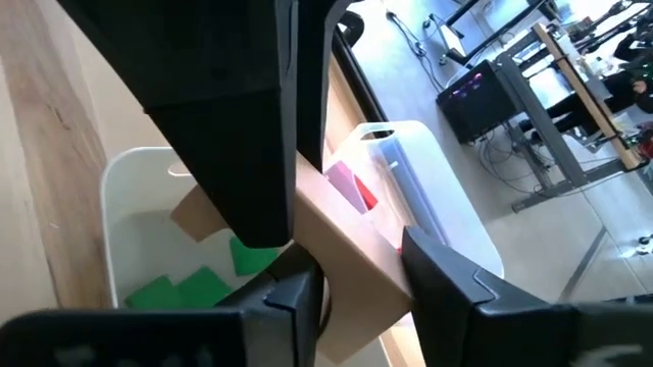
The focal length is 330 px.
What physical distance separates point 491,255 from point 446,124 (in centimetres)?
263.8

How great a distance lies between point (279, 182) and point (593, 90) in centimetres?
321.5

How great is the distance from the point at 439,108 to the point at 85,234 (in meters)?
2.958

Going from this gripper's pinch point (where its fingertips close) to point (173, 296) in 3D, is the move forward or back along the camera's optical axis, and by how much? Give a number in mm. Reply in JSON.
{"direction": "forward", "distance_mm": 104}

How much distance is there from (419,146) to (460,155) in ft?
8.282

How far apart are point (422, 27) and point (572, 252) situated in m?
2.771

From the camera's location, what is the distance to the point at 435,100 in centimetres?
290.6

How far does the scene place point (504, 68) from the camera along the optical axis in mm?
2638

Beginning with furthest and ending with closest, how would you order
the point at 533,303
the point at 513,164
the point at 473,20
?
the point at 473,20 > the point at 513,164 > the point at 533,303

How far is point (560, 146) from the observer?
265.1cm

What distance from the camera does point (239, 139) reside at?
68 mm

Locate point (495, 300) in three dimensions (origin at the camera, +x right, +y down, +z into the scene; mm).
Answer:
(30, 22, 62)

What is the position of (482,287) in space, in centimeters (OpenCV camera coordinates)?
(3.0, 2.1, 6.7)

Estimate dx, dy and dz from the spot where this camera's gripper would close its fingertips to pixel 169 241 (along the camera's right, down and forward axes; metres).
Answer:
(-0.131, 0.023, 0.133)

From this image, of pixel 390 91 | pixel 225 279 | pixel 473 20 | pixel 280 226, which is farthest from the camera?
pixel 473 20

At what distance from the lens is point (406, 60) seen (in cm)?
291.6

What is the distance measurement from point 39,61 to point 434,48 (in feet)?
11.907

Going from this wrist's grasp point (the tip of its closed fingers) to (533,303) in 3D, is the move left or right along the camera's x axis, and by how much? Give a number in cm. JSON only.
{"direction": "right", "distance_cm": 2.7}

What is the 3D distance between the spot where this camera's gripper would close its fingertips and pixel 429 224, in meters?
0.338

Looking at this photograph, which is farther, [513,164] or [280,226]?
[513,164]

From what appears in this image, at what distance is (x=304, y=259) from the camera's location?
83 millimetres

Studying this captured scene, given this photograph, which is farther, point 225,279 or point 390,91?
point 390,91

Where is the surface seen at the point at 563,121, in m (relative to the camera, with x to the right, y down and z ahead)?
(2.052, -0.559, 2.928)

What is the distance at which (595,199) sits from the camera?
151.73 inches

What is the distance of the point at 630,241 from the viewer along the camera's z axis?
3.972 m

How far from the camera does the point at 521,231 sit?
280.2cm

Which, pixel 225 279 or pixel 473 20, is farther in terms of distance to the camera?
pixel 473 20
